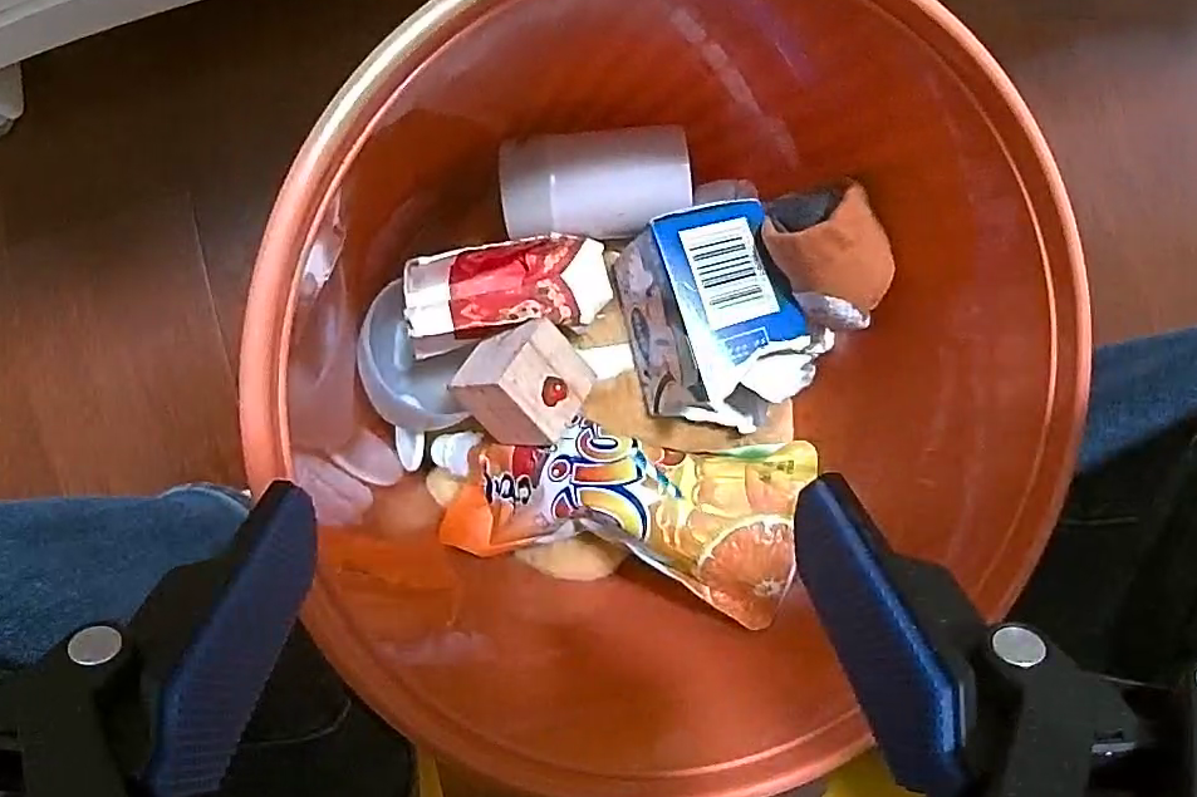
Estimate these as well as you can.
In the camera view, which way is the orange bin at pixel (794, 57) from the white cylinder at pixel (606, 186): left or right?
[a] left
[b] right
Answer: [b] right
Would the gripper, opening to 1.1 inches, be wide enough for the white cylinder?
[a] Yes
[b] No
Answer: [b] No
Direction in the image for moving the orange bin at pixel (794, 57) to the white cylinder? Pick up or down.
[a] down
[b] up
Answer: [a] down
